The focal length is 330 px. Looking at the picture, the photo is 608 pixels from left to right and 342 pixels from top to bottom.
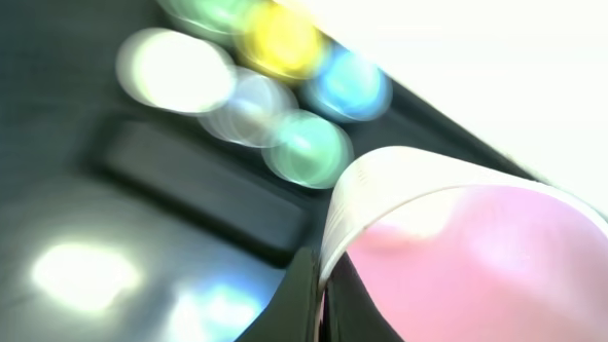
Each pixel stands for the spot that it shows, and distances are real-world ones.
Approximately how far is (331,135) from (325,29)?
0.124 meters

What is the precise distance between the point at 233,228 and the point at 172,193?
8.4 centimetres

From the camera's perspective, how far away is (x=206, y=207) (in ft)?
1.335

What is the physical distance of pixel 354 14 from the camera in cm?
34.9

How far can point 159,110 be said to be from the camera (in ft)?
1.295

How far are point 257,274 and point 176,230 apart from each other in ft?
0.373

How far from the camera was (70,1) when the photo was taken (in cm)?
37.2

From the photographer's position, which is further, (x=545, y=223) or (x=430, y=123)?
(x=430, y=123)

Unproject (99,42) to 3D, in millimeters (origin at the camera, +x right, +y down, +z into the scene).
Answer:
(-236, -148, 379)

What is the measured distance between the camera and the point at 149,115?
0.393 m

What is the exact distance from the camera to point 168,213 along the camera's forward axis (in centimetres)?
39.5

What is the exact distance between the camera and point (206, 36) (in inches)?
13.62

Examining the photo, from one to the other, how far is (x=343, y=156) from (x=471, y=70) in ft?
0.554

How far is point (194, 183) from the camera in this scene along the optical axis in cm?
40.4

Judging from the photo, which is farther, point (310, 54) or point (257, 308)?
point (257, 308)

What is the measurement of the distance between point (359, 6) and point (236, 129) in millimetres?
182

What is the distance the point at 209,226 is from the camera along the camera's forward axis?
16.03 inches

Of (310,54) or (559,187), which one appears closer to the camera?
(310,54)

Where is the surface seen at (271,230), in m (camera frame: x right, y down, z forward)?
(-0.042, 0.076, 0.427)

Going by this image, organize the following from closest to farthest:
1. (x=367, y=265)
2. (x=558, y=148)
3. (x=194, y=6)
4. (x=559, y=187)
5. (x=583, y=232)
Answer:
1. (x=583, y=232)
2. (x=367, y=265)
3. (x=194, y=6)
4. (x=558, y=148)
5. (x=559, y=187)

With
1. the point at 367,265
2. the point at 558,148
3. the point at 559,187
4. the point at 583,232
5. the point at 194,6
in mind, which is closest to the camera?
the point at 583,232

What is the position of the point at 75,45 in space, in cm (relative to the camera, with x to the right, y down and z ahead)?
(-25.9, -14.2, 37.3)

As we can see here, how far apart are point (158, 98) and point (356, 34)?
0.724 feet
